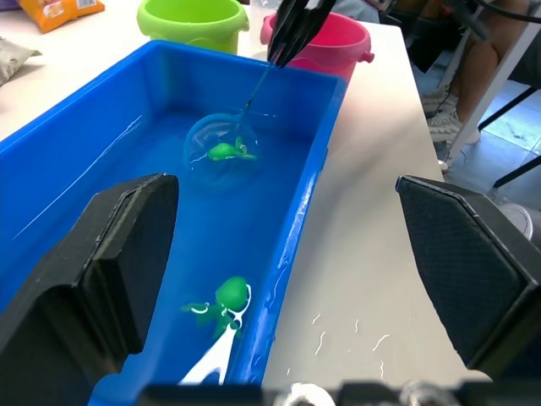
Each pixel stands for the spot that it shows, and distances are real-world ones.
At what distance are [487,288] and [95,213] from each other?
0.254 ft

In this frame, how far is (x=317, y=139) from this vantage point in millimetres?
231

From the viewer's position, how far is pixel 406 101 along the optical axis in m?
0.440

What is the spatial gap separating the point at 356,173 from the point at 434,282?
0.256 meters

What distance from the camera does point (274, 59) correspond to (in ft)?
0.909

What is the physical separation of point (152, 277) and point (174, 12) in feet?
1.360

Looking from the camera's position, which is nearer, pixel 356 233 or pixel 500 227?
pixel 500 227

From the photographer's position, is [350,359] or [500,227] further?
[350,359]

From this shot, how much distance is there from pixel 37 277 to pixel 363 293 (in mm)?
217

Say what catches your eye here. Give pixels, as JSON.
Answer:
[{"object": "net", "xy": [222, 156]}]

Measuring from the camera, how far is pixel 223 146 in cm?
29.5

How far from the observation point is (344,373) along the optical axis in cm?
20.0

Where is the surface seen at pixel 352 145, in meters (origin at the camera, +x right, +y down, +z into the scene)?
(0.091, -0.061, 0.362)

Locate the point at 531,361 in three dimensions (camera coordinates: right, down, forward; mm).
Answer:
(46, 28, 57)

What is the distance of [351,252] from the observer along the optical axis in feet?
0.852

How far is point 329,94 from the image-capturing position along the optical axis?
29.5cm

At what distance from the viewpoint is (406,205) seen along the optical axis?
0.096 metres

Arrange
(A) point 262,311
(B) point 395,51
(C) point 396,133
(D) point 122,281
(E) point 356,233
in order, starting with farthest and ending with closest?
(B) point 395,51 → (C) point 396,133 → (E) point 356,233 → (A) point 262,311 → (D) point 122,281
